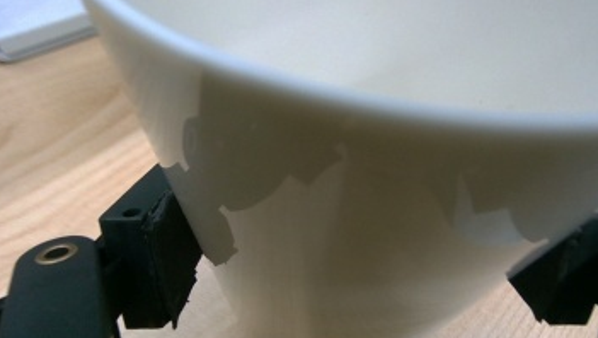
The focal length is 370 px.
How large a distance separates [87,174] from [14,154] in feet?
0.122

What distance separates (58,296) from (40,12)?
0.736ft

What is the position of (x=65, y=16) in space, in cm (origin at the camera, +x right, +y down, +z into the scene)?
(-13.2, -8.7, 21.8)

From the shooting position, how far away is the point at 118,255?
0.243 feet

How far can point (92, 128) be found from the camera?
18.4 cm

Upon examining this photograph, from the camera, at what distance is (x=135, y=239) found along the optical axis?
0.236ft

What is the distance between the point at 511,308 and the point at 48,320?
14.2cm

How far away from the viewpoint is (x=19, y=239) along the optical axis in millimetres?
146

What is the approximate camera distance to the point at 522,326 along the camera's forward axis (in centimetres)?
12.7

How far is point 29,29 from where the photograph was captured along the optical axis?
0.209 m

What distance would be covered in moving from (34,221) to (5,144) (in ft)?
0.165

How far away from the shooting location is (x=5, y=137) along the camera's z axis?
179 mm

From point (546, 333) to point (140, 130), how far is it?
0.627ft

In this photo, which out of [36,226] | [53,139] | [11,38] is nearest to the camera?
[36,226]

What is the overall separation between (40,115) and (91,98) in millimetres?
24

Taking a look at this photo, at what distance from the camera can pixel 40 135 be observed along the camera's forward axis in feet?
0.590

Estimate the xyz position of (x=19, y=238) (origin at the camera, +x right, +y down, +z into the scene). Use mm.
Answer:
(-107, 27, 146)

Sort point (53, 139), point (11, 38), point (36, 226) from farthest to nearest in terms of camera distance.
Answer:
point (11, 38)
point (53, 139)
point (36, 226)

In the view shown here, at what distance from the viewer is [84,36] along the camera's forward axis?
0.229m

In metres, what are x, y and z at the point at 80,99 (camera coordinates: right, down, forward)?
(-0.112, -0.035, 0.196)

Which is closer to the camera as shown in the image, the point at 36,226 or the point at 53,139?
the point at 36,226
